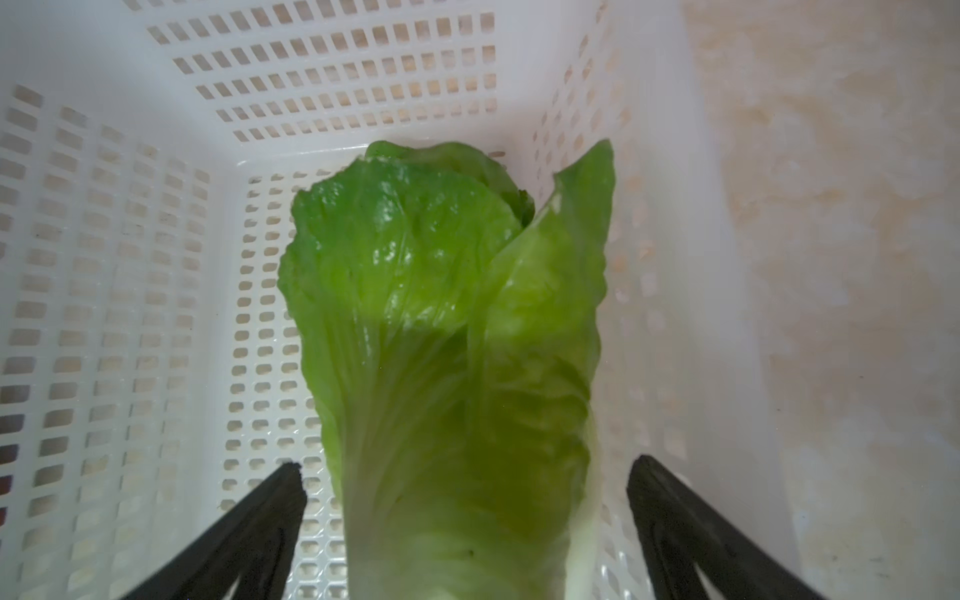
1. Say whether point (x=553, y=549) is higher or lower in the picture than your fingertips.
lower
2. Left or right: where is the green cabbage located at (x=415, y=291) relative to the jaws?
left
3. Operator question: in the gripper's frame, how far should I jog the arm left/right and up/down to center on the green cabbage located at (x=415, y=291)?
left 12 millimeters, up 48 millimeters
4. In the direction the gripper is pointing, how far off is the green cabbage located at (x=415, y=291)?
14 millimeters
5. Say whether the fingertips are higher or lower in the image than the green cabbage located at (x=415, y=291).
lower
